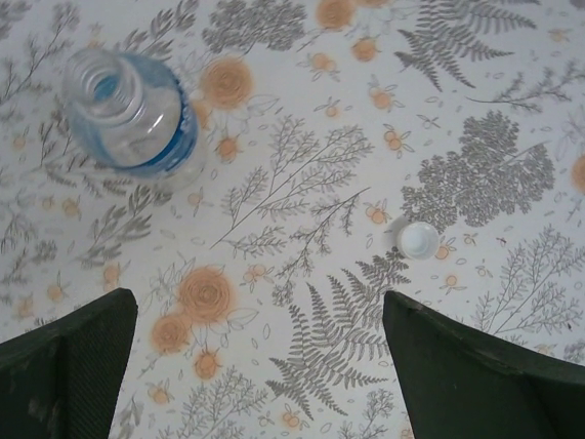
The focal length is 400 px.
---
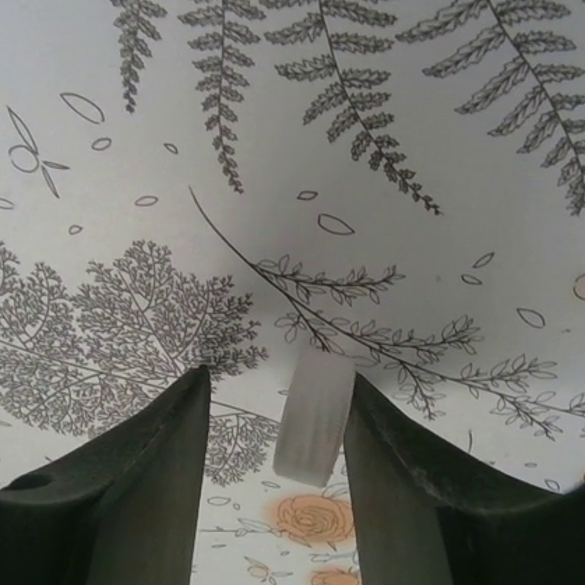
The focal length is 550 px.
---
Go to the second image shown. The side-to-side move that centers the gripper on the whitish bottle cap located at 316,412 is 1 cm to the right.
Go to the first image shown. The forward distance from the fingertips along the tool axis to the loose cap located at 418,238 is 13 cm.
